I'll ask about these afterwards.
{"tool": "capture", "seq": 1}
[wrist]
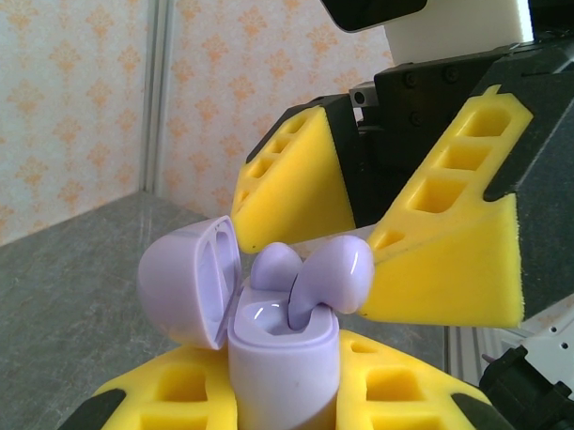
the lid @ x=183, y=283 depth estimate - 7cm
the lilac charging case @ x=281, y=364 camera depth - 6cm
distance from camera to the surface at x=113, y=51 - 68cm
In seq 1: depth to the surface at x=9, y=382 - 40cm
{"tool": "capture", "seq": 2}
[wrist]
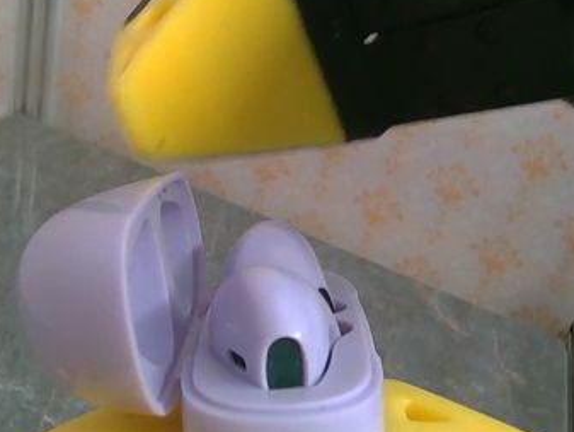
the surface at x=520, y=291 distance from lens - 76cm
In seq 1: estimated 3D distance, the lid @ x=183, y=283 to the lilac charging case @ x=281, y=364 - 2cm
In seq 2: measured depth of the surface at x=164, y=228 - 8cm
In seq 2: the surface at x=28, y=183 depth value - 71cm
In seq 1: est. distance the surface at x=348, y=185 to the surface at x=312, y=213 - 2cm
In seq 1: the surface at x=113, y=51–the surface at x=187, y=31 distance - 15cm
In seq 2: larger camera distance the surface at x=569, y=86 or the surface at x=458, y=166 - the surface at x=458, y=166
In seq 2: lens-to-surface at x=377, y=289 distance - 70cm
